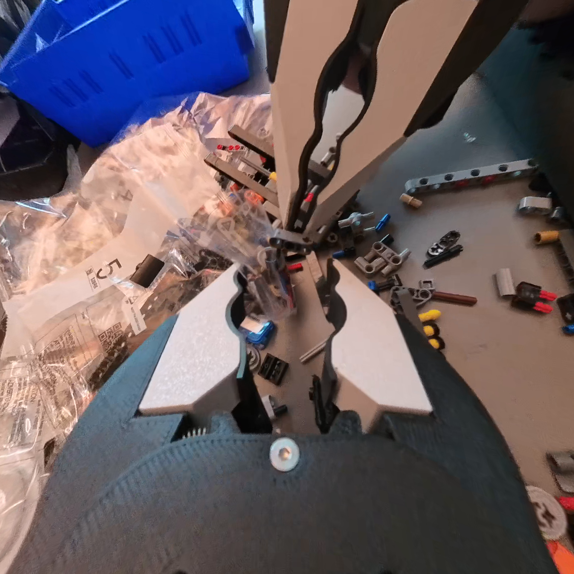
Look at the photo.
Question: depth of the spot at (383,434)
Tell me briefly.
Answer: In this image, the depth of the spot at (383,434) is roughly 2.4 inches.

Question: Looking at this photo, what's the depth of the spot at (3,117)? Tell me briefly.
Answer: The spot at (3,117) lies at roughly 11.7 inches from the camera.

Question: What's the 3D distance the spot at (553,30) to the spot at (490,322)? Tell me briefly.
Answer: The straight-line distance between the spot at (553,30) and the spot at (490,322) is 8.5 inches.

